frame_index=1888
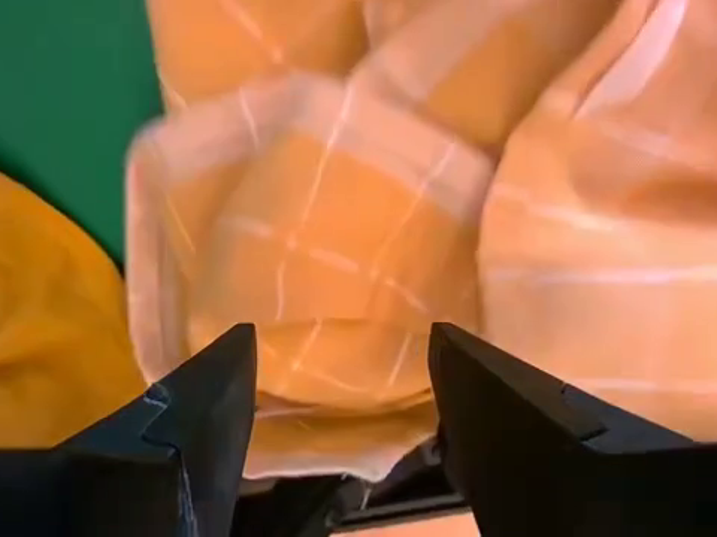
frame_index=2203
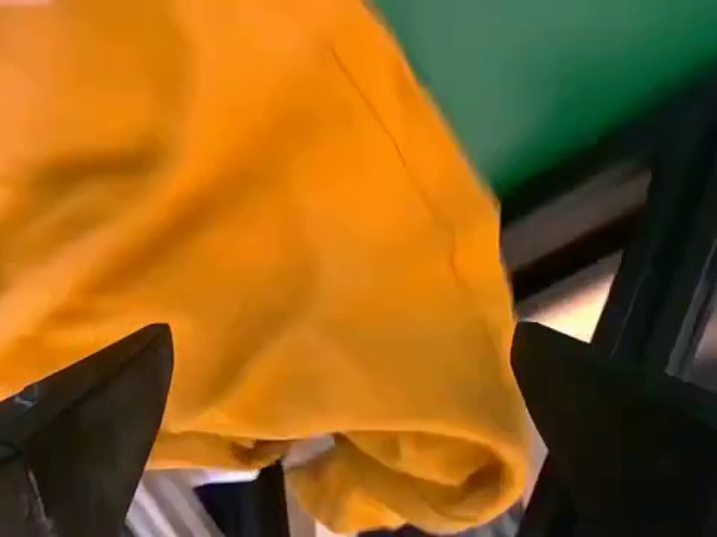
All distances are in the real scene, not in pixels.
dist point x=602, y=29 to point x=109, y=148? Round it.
roughly 14 centimeters
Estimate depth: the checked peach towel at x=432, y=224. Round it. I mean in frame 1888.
roughly 16 centimeters
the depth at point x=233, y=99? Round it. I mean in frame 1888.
roughly 15 centimeters
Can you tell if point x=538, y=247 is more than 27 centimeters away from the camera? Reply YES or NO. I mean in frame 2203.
NO
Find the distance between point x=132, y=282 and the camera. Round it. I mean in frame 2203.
roughly 13 centimeters
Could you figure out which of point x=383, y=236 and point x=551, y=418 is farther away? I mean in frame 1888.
point x=383, y=236
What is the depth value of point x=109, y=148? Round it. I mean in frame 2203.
roughly 12 centimeters
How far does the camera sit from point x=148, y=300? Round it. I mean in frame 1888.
roughly 17 centimeters
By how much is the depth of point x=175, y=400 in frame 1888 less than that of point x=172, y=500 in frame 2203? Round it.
13 centimeters
